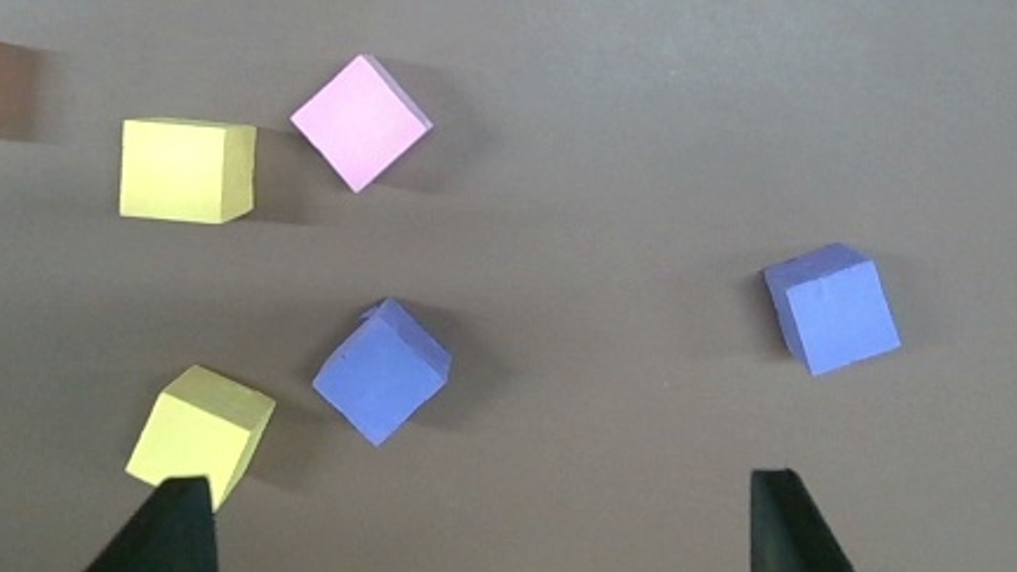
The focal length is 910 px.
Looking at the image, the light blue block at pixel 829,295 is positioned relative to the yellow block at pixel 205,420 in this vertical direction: up.
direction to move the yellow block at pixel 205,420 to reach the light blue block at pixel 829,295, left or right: right
